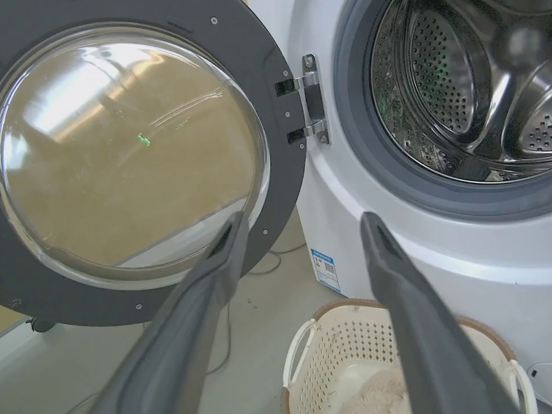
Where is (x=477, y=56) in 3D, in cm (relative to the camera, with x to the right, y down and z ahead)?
(42.7, -32.0, 54.6)

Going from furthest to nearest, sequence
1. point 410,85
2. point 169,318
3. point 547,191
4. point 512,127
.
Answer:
point 410,85 > point 512,127 > point 547,191 > point 169,318

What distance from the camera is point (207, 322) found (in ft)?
0.24

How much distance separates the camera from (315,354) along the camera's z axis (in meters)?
0.48

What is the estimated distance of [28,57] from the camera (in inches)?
10.92

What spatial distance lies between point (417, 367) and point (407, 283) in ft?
0.07

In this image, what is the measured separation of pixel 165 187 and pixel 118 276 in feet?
0.42

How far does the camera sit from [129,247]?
1.207 feet

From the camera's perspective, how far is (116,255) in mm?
364

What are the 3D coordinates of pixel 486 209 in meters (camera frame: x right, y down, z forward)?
(0.267, 0.003, 0.331)

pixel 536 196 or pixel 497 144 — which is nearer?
pixel 536 196

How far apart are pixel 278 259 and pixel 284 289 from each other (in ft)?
0.44

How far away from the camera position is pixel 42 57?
0.28m

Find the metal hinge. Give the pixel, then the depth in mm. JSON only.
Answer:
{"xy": [309, 98], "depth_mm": 440}

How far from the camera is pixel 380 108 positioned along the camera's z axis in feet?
1.51

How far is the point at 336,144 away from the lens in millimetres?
465

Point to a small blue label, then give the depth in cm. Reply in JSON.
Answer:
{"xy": [325, 269], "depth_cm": 66.2}

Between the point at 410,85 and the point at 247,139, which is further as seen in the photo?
the point at 410,85

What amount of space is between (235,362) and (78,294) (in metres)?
0.39
